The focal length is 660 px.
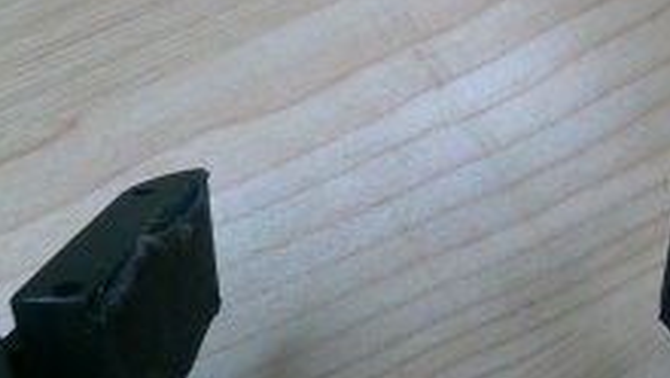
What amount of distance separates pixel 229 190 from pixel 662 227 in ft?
0.27

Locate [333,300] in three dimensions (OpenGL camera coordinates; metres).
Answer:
(0.000, -0.020, -0.117)

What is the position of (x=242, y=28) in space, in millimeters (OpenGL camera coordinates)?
(-19, 34, -147)

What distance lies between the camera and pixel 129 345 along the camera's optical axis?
0.245 feet

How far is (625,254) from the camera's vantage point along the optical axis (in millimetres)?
115

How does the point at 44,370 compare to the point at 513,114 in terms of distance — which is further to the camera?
the point at 513,114

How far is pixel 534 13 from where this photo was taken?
0.14 metres

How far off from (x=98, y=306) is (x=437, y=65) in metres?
0.09

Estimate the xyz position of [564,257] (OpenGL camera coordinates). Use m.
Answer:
(0.042, -0.012, -0.117)

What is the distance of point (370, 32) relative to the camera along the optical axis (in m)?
0.14

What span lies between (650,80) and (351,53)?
62mm

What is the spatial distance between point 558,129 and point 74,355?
3.79 inches

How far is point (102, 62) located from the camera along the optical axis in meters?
0.15

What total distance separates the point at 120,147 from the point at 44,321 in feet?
0.23

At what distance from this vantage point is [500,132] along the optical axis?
129 mm

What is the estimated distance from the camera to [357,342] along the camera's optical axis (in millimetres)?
114

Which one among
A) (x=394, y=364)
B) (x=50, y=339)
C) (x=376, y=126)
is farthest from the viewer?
(x=376, y=126)

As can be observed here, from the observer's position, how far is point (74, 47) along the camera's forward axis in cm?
14.9

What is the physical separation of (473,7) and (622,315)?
7.2 cm

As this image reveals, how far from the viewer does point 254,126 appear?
0.14 meters

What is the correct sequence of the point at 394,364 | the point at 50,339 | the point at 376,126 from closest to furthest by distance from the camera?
the point at 50,339 → the point at 394,364 → the point at 376,126

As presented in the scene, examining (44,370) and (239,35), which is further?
(239,35)

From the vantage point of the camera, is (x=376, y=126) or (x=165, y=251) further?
(x=376, y=126)
